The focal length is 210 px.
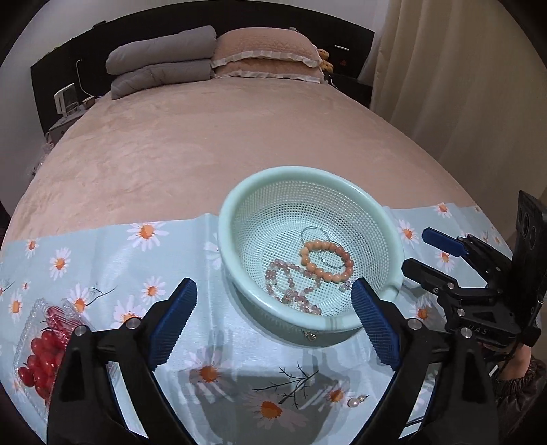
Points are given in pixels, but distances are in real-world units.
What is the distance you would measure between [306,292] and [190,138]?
0.41 metres

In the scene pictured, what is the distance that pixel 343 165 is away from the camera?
1.425 feet

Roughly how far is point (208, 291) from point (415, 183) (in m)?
0.52

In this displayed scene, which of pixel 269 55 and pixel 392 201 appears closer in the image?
pixel 392 201

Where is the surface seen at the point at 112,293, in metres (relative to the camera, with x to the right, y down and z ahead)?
(-0.200, 0.088, 0.196)

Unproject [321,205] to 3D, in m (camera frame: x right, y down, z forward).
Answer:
(0.072, -0.026, 0.303)

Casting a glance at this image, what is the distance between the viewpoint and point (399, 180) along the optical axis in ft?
1.42

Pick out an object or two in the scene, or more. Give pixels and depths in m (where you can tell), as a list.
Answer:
- orange bead bracelet (325, 262)
- pink bed (212, 137): 0.448 m
- small pearl earring (356, 401)
- mint green perforated basket (239, 219): 0.237 m
- pink bead necklace (288, 278)
- folded grey quilt (161, 65): 0.765 m

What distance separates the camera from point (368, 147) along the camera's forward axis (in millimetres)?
521

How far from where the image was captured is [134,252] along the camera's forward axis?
0.24 metres

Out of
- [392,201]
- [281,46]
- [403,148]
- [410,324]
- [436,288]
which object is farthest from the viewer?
[281,46]

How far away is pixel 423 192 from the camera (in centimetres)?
42.1

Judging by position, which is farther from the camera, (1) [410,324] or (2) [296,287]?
(2) [296,287]

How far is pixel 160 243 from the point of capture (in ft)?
0.83

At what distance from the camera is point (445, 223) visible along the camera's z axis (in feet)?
1.15

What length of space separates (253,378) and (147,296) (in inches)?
5.96

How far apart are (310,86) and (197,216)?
104.9cm

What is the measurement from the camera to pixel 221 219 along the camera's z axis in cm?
19.7
